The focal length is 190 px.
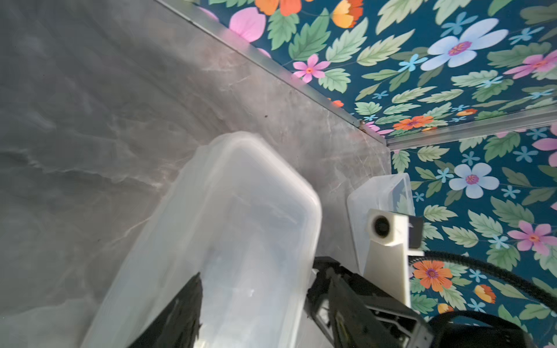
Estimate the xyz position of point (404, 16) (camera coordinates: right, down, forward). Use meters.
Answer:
(0.163, -0.178, 0.233)

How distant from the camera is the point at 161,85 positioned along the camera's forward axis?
0.17m

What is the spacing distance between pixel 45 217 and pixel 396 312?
23.0 centimetres

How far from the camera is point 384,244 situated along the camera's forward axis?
0.18 metres

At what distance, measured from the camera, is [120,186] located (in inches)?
5.65

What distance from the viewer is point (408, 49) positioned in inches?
10.97

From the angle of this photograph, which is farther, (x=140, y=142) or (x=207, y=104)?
(x=207, y=104)

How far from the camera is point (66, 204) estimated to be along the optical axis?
0.407 ft

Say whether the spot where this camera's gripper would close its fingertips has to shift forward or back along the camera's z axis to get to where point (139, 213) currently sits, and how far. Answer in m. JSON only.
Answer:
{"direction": "forward", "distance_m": 0.055}

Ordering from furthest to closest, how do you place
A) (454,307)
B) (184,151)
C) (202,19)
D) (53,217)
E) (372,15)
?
(454,307), (372,15), (202,19), (184,151), (53,217)

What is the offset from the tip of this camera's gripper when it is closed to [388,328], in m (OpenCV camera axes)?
(0.080, 0.045, 0.034)

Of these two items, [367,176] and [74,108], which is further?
[367,176]

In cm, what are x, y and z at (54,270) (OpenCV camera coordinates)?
(-13.1, 5.4, 11.8)

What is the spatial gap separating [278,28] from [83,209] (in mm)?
263

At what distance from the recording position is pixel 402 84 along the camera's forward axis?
1.175ft

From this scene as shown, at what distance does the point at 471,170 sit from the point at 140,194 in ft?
2.45

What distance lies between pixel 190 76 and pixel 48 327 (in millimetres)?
196

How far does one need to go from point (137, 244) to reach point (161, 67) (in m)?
0.14

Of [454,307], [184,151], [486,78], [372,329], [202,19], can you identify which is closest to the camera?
[372,329]

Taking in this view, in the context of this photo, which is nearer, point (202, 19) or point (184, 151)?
point (184, 151)

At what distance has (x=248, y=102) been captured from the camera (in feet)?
0.76

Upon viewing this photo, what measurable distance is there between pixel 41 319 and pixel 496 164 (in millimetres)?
811

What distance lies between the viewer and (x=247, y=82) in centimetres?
23.4

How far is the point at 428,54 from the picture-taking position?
0.947 ft

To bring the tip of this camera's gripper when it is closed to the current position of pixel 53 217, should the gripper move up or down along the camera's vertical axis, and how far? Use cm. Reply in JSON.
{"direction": "up", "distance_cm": 2.6}

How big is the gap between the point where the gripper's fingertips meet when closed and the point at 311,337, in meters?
0.25

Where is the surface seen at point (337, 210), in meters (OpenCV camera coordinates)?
(0.122, 0.059, 0.351)
